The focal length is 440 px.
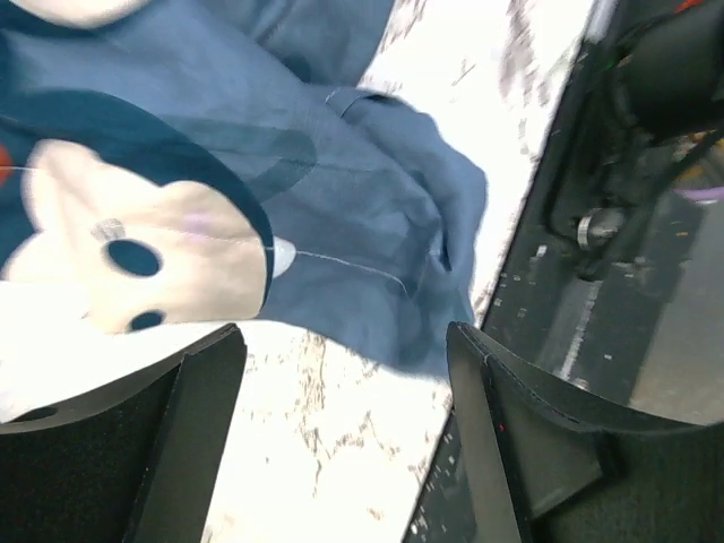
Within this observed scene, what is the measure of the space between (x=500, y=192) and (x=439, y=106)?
5.7 centimetres

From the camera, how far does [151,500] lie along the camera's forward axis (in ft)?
0.27

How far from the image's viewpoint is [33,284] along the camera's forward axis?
0.18 m

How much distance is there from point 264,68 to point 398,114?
2.44 inches

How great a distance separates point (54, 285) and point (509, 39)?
24.9 centimetres

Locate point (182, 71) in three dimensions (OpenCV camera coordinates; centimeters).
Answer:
(-5.7, -6.4, 13.7)

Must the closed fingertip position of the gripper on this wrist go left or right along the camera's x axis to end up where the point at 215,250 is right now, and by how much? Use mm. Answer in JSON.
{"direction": "left", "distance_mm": 52}

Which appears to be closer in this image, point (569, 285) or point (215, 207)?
point (215, 207)

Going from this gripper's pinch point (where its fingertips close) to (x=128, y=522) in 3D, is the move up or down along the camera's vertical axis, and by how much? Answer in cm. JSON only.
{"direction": "down", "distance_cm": 2.3}

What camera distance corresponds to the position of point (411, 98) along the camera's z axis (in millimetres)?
221

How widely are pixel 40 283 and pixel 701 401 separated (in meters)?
0.40

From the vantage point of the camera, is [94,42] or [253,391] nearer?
[94,42]

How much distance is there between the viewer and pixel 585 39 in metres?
0.24

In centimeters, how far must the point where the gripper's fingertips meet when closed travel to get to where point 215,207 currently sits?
6.7

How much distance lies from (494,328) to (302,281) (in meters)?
0.12

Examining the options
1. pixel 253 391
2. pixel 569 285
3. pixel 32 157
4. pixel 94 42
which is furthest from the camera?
pixel 569 285

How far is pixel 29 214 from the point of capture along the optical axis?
17.8 centimetres

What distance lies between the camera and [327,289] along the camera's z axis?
0.707ft

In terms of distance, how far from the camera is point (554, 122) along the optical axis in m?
0.25

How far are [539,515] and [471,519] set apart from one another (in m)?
0.22

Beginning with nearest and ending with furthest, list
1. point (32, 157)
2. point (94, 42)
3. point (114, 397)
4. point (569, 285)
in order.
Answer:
1. point (114, 397)
2. point (94, 42)
3. point (32, 157)
4. point (569, 285)

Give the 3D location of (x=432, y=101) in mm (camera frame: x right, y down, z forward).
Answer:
(34, -90, 224)

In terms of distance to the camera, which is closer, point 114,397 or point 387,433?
point 114,397

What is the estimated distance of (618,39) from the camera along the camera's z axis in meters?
0.25

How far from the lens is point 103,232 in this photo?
15.9cm

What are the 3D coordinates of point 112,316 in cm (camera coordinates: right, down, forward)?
(-9.7, 1.5, 16.9)

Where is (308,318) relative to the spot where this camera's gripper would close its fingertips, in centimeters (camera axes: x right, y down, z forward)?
(-2.1, 0.2, 7.0)
